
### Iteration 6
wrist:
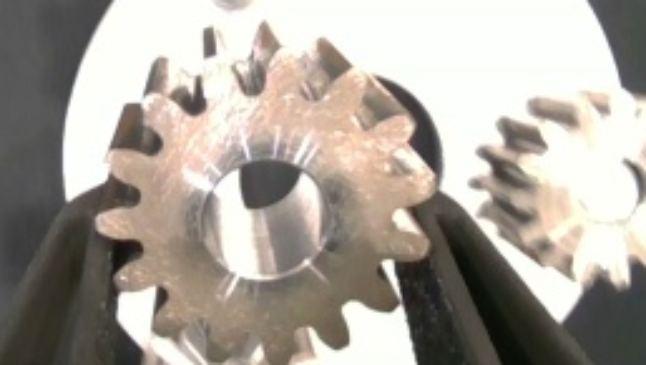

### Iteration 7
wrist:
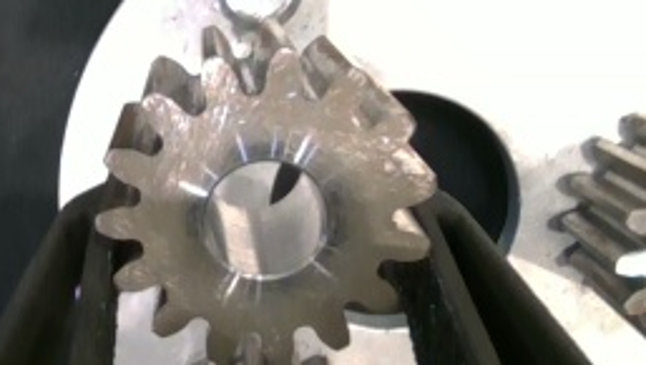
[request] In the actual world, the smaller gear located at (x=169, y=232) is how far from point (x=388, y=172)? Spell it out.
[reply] Three centimetres
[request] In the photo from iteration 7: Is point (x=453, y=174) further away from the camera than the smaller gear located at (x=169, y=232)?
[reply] Yes
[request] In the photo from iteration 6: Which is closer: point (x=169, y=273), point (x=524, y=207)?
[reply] Point (x=169, y=273)
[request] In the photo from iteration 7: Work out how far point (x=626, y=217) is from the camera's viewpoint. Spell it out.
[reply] Fifteen centimetres
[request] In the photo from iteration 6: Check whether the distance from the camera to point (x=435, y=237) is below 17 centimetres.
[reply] Yes
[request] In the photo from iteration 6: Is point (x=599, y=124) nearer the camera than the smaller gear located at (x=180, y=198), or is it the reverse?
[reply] The smaller gear located at (x=180, y=198)
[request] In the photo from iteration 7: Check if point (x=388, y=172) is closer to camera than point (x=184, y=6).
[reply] Yes
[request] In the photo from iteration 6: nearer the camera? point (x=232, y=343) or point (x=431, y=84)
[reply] Point (x=232, y=343)
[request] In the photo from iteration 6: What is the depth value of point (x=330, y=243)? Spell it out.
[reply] Ten centimetres
